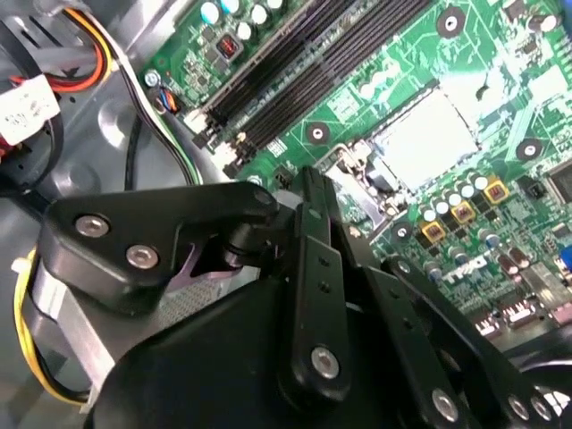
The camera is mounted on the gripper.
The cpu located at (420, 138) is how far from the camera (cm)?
About 17.3 cm.
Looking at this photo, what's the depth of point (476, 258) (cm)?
20.9 cm or so.
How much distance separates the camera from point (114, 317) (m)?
Roughly 0.076 m.
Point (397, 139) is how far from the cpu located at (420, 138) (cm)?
I get 1.1 cm.
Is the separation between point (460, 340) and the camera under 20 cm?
yes
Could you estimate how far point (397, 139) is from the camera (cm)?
Maybe 17.3 cm.
